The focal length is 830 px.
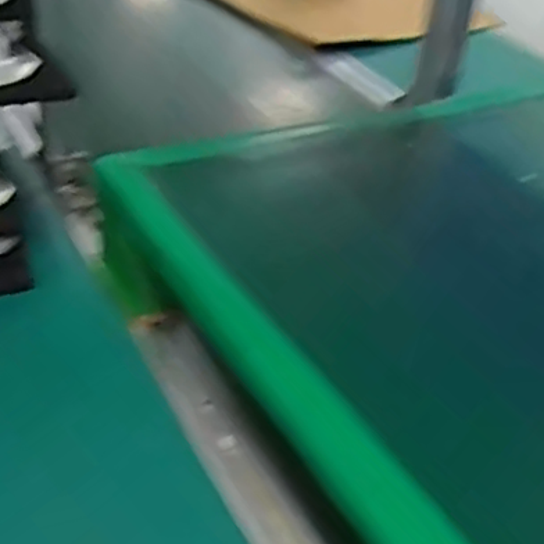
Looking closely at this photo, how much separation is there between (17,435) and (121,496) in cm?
10.7

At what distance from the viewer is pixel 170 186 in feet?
2.025

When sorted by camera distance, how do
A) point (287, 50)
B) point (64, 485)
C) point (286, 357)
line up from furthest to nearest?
point (287, 50) > point (64, 485) > point (286, 357)

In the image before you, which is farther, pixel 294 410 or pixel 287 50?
pixel 287 50

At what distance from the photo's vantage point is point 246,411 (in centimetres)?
58.0

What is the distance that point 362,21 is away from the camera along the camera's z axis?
158.3 cm

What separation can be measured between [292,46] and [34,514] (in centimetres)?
75.5

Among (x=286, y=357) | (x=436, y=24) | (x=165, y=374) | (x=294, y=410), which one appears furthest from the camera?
(x=436, y=24)

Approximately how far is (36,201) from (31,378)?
151 mm

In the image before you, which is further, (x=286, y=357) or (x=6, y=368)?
(x=6, y=368)

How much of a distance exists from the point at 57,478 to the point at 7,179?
0.269 meters

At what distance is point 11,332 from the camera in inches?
27.12

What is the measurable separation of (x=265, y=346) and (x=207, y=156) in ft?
0.535

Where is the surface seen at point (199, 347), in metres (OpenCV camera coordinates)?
(-0.056, 0.058, 0.635)

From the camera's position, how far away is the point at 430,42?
92.3cm

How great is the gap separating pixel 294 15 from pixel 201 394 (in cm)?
107.3

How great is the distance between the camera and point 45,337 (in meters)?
0.695

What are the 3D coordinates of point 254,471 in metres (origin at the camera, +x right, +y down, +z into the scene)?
(-0.012, 0.138, 0.573)

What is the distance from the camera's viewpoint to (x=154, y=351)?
2.201 feet

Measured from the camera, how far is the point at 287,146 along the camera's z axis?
27.18 inches

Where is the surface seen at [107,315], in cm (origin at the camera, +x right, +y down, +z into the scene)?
(-14.0, 3.7, 69.9)

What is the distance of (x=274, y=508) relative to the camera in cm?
55.8

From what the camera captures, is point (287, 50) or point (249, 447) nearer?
point (249, 447)
